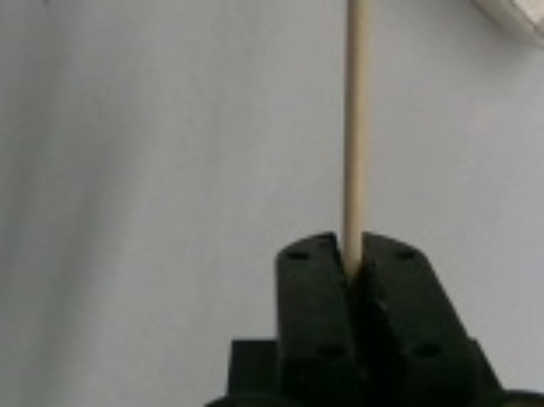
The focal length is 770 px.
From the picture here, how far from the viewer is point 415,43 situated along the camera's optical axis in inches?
7.19

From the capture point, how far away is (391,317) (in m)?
0.085

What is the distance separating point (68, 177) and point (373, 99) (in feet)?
0.259

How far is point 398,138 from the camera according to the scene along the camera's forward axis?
0.607 feet

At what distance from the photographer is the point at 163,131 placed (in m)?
0.134

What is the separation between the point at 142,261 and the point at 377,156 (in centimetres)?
6.9

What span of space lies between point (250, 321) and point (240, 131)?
4.1 cm

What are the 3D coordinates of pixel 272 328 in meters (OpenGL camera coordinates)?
(0.000, -0.027, -0.165)

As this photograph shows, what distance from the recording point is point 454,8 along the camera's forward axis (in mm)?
191

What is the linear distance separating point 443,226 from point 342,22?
0.072 m

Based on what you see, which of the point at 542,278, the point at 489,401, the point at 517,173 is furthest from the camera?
the point at 542,278

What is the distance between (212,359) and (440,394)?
84 millimetres

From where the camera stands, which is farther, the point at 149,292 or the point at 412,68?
the point at 412,68

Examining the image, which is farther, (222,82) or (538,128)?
(538,128)

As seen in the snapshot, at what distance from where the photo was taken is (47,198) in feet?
0.393

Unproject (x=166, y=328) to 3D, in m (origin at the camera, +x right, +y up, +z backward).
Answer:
(-0.020, -0.023, -0.143)

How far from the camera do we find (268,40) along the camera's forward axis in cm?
14.7

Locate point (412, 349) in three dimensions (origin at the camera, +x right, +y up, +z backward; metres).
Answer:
(0.015, -0.015, -0.079)

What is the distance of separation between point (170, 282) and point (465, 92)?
0.102 m

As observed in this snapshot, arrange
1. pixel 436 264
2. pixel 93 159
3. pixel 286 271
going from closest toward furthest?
pixel 286 271, pixel 93 159, pixel 436 264

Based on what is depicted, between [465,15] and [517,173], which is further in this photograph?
[517,173]

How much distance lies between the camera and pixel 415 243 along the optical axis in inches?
7.91

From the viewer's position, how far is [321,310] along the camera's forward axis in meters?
0.088
